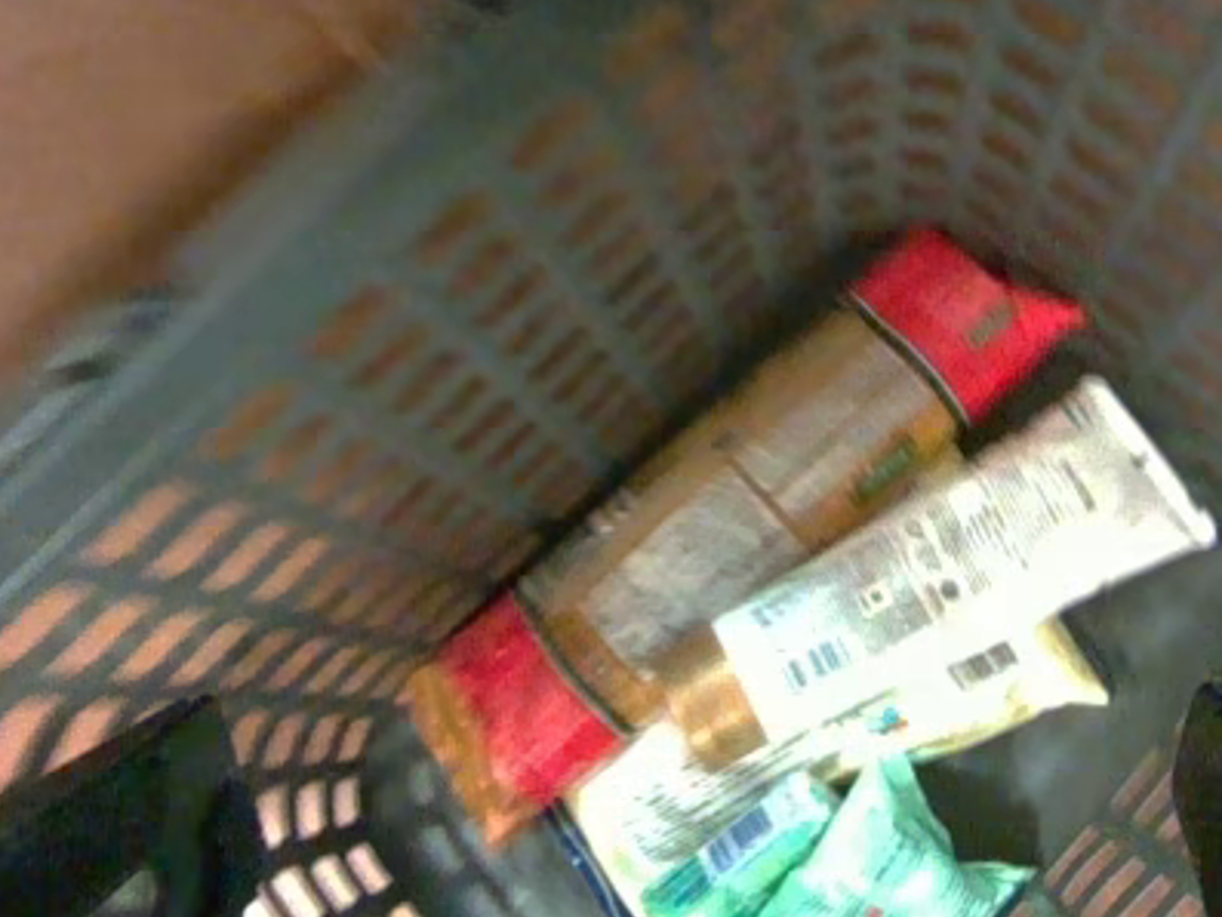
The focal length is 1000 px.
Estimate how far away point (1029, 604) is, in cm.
38.4
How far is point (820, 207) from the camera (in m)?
0.406
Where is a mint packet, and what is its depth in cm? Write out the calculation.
Pixel: (706, 896)
Edge pixels: (722, 831), (771, 891)
Span in pixels = √((771 − 722)² + (891 − 831)²) = 77 px
True span ≈ 2.7 cm
Distance = focal length × true span ÷ span in pixels = 1000 × 2.7 ÷ 77 = 35.1 cm
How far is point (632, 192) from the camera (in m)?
0.312
